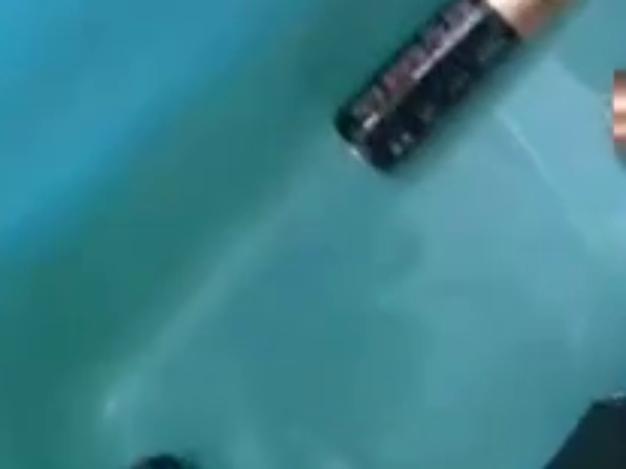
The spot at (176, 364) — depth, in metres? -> 0.193
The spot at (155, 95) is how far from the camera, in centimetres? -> 15.7
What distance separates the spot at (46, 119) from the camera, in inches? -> 5.8
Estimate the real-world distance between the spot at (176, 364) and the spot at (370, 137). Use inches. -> 2.3
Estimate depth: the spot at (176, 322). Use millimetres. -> 193
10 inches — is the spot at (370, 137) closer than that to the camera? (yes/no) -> yes
